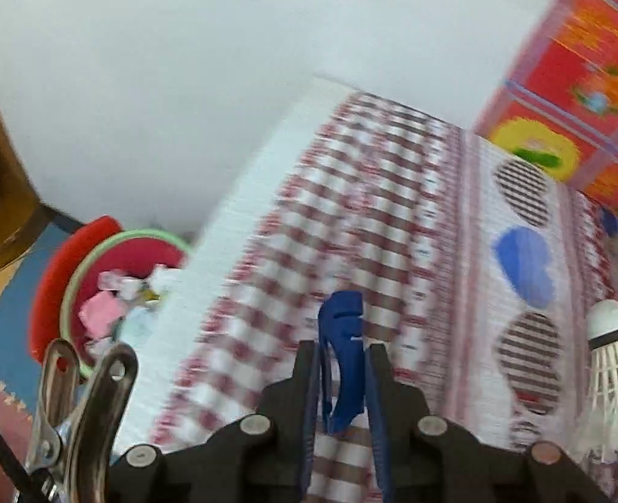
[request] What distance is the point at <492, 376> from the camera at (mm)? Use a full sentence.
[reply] The range from the camera to the point at <492, 376> is 230 millimeters.
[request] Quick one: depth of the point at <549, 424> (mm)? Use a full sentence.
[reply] The estimated depth of the point at <549, 424> from the camera is 213 millimeters.
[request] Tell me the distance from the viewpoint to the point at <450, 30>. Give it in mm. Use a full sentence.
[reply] Along the camera's viewing axis, the point at <450, 30> is 293 millimeters out.
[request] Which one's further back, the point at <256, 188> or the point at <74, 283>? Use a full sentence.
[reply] When the point at <256, 188> and the point at <74, 283> are compared by camera distance, the farther is the point at <74, 283>.
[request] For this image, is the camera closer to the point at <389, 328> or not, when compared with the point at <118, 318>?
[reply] Yes.
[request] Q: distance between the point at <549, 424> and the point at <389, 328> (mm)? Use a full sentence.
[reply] As the crow flies, the point at <549, 424> to the point at <389, 328> is 150 millimeters.
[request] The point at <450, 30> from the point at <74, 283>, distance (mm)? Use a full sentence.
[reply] As the crow flies, the point at <450, 30> to the point at <74, 283> is 612 millimeters.
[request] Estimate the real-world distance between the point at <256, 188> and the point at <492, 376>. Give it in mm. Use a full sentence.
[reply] The vector from the point at <256, 188> to the point at <492, 376> has a length of 227 millimeters.
